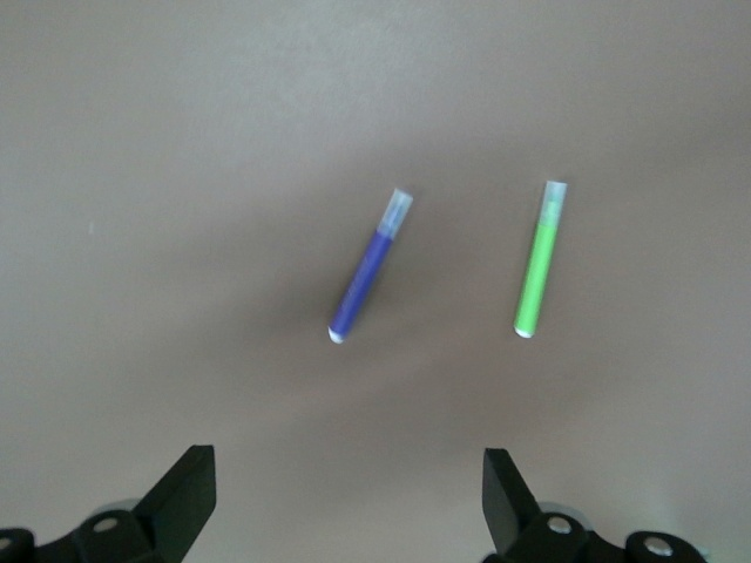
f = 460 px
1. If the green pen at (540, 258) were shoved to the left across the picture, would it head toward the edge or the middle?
The middle.
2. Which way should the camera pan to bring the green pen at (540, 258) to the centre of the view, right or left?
Right.
